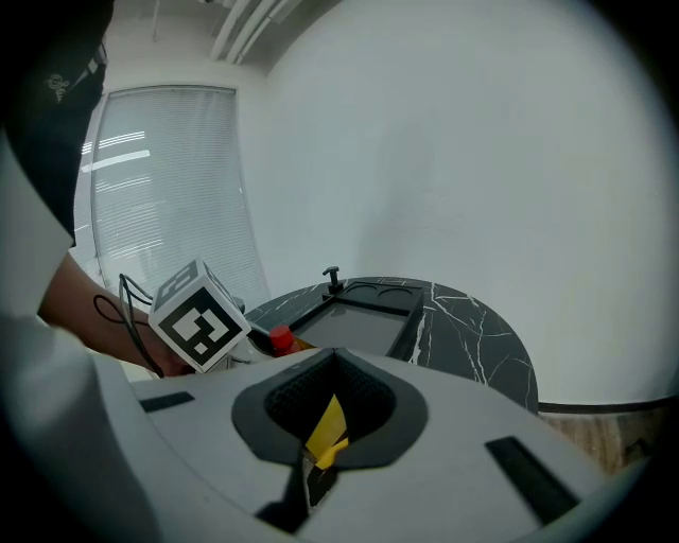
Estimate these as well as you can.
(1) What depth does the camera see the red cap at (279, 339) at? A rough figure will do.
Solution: 8 in.
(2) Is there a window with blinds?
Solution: Yes, there is a window with blinds on the left.
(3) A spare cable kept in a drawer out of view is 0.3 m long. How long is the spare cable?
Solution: 0.3 m
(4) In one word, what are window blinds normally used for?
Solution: Shading
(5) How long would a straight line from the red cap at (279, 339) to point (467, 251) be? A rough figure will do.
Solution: 26 in.
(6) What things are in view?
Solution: Table, window blinds, marker cube, black tray, person's arm, gripper
